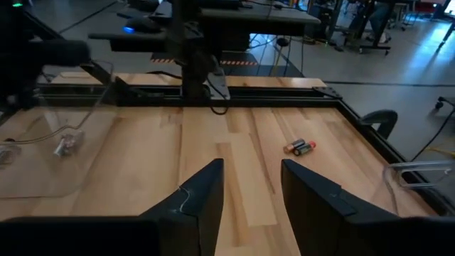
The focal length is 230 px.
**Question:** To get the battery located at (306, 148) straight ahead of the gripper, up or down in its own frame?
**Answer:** Down

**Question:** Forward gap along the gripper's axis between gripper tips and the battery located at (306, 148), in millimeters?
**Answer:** About 298 mm

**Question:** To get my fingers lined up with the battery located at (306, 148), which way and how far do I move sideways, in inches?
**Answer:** Right 5 in

